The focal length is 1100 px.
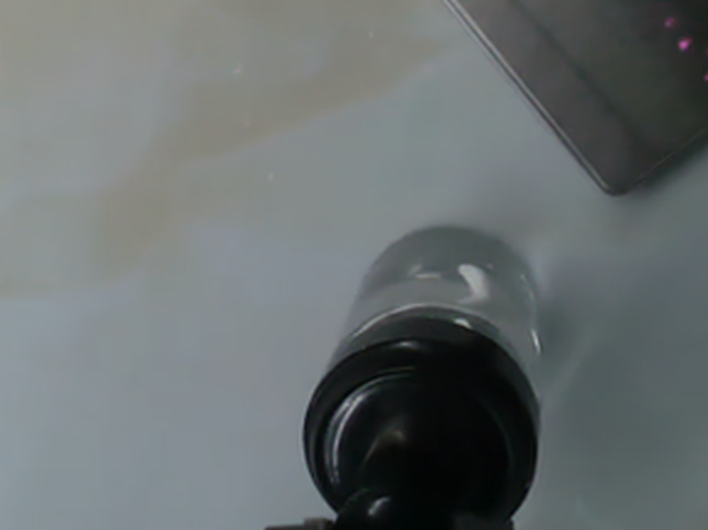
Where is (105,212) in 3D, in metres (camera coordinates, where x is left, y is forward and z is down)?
(0.092, 0.415, -0.020)

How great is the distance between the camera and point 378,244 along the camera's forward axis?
1.319 feet

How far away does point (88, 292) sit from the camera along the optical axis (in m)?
0.426

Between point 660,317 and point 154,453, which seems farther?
point 154,453

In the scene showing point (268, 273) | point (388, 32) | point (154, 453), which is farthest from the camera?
point (154, 453)

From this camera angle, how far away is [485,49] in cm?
37.4

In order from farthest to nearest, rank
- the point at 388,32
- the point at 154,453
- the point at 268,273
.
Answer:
1. the point at 154,453
2. the point at 268,273
3. the point at 388,32

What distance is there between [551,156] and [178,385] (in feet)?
0.554

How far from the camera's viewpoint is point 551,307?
0.399 metres

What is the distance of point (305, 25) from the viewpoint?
382 mm

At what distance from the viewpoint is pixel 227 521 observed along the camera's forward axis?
0.447 metres

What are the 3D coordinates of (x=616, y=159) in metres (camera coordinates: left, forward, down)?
(-0.088, 0.364, -0.036)

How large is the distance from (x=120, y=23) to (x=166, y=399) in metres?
0.145

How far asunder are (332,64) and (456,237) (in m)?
0.075

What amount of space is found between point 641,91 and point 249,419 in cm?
19.4

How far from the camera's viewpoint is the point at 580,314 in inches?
15.66

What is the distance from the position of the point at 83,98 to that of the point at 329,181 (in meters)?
0.094

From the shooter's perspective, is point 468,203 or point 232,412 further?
point 232,412

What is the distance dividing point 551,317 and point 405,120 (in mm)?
90

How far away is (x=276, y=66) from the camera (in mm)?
388

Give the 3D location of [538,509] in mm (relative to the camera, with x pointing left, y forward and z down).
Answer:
(-71, 424, 94)

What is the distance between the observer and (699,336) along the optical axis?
39.3cm
